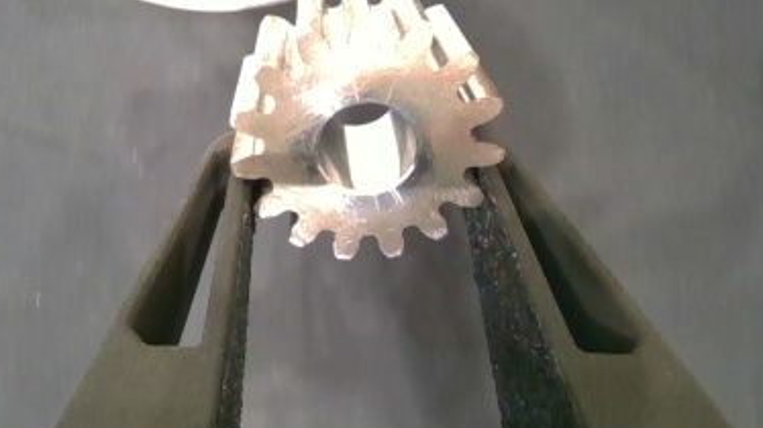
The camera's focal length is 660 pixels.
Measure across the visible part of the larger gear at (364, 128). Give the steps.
Actual span ≈ 4.3 cm
Endpoints: (297, 17), (429, 237)
Apparent span = √((429 − 297)² + (237 − 17)²) = 257 px
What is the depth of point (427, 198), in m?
0.109
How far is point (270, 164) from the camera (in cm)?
10.4
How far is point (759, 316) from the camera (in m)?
0.236
